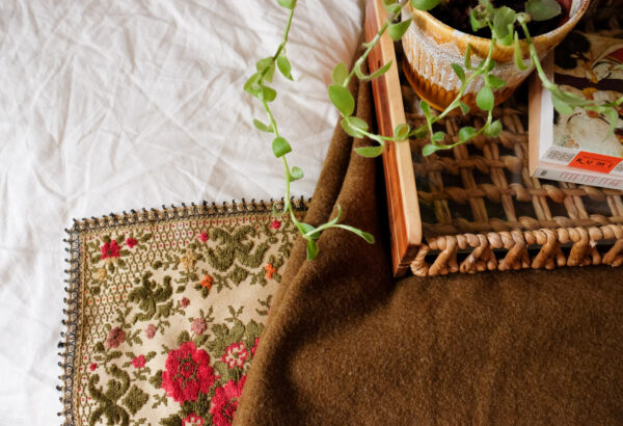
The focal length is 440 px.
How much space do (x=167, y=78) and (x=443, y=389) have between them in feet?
1.94

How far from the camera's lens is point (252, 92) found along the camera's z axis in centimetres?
44

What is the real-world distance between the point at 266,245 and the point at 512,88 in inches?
14.5

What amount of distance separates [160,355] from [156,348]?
0.04 feet

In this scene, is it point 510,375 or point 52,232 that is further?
point 52,232

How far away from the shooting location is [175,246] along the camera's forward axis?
24.3 inches

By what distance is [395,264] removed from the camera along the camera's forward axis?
52cm

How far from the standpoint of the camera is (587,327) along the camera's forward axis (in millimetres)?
486

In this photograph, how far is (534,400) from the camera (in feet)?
1.52

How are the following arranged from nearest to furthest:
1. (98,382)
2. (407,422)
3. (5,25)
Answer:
(407,422), (98,382), (5,25)

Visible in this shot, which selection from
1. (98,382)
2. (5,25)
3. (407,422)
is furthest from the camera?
(5,25)

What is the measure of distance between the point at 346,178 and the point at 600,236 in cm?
28

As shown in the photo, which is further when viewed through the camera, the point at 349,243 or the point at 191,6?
the point at 191,6

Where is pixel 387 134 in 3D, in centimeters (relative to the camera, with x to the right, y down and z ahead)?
(9, -10, 54)

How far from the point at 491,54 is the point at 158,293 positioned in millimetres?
492

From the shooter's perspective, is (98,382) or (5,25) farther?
(5,25)

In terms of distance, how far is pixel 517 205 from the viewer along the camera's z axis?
51cm

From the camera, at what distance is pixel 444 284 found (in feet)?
1.69

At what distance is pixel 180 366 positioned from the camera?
1.84 ft

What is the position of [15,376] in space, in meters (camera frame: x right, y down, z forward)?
(-0.38, 0.21, 0.56)

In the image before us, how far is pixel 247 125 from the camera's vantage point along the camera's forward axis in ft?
2.19

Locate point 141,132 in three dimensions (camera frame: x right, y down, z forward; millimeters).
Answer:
(-257, -122, 665)

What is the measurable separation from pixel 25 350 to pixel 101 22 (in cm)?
52
